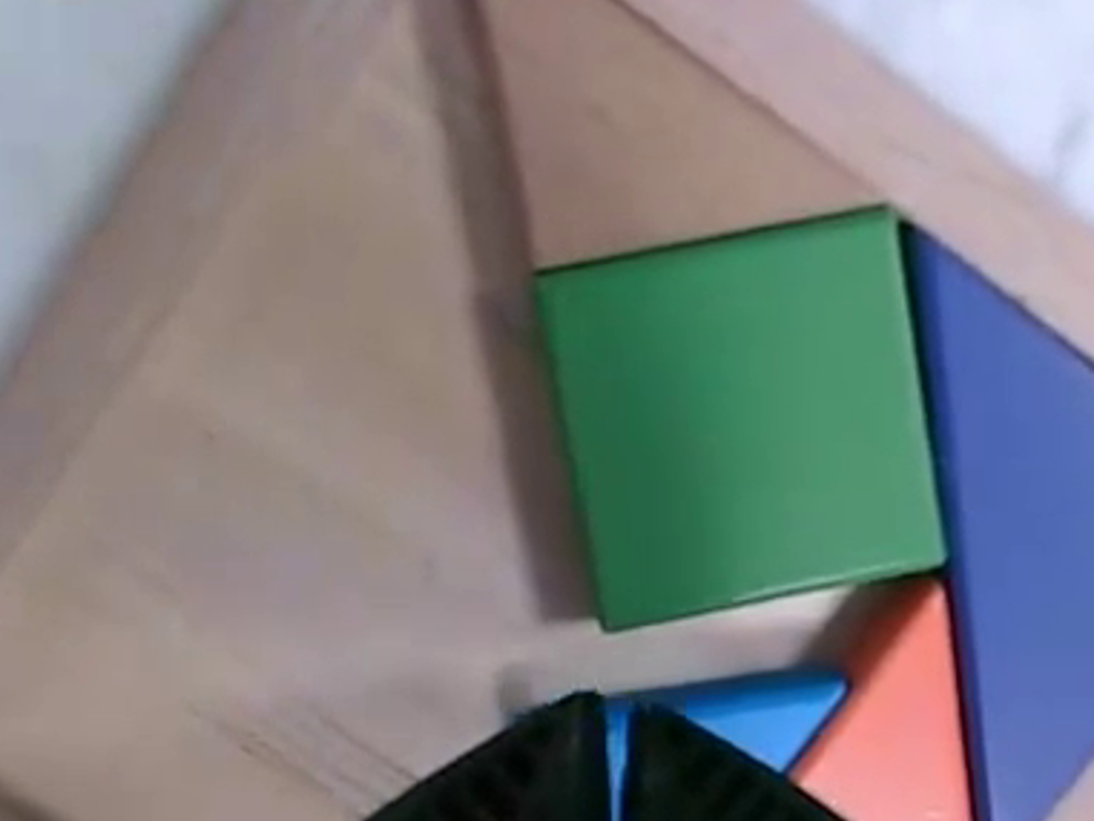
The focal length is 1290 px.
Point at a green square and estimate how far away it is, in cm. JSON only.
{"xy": [739, 377], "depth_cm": 12.3}
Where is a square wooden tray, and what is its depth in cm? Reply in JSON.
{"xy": [242, 558], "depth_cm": 13.1}
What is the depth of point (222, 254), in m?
0.12
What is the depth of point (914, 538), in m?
0.13
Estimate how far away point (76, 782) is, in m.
0.13
